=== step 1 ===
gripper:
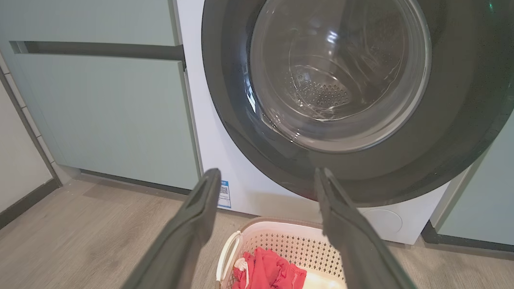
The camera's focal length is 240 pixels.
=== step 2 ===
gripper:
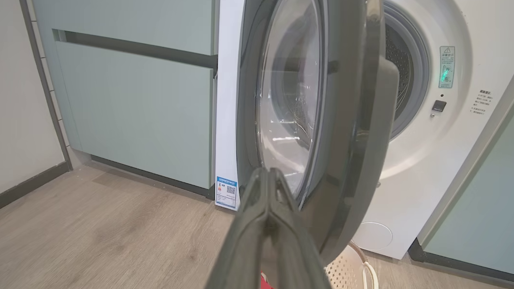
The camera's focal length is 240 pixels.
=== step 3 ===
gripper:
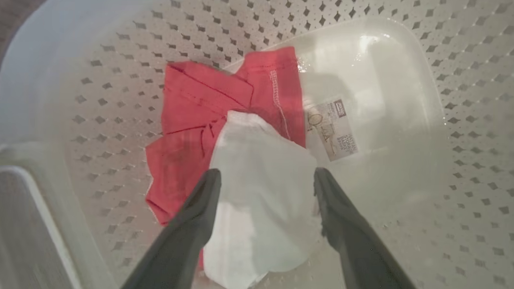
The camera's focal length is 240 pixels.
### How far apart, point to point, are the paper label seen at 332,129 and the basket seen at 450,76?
0.106 metres

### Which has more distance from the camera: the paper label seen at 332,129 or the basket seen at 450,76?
the paper label

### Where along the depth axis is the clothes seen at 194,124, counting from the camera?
0.219 metres

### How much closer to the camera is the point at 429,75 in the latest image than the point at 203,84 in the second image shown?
0.446 metres

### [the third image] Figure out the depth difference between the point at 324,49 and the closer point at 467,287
0.076 metres

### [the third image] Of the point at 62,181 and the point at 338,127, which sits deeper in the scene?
the point at 338,127

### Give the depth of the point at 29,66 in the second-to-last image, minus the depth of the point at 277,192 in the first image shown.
0.102 metres

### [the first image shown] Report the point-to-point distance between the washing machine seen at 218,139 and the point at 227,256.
0.269 metres

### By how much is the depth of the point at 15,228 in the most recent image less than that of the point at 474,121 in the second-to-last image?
0.303 metres

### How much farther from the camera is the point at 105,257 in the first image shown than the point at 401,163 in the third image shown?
0.441 metres

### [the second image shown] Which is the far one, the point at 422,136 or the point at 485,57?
the point at 422,136

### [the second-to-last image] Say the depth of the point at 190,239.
0.712 metres

